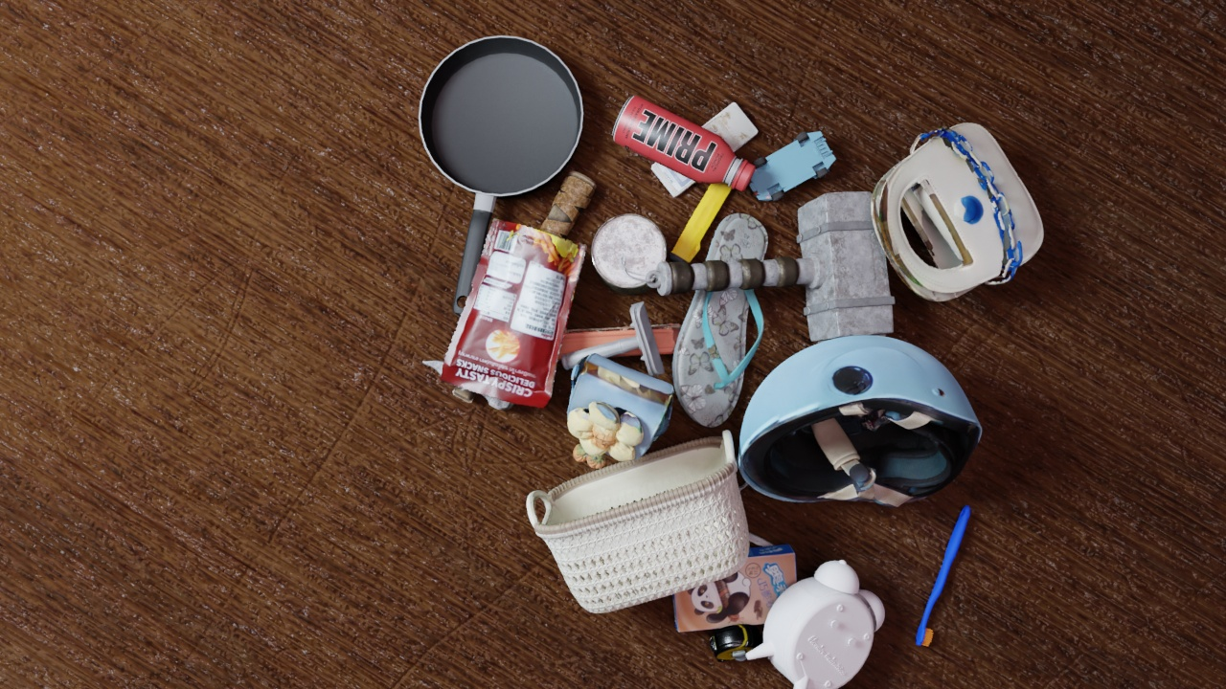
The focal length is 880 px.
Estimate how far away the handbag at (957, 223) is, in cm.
103.4
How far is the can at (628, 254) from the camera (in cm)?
108.1
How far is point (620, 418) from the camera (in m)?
0.952
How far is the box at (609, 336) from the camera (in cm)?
109.0
